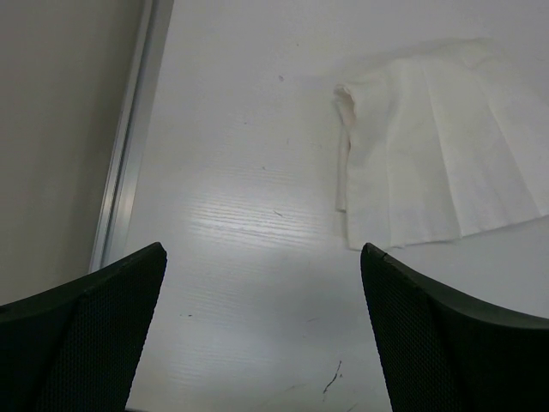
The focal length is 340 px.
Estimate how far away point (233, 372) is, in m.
0.38
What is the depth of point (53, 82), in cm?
43.4
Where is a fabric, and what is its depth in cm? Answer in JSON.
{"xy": [444, 145], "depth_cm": 40.4}
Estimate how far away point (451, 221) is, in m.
0.39
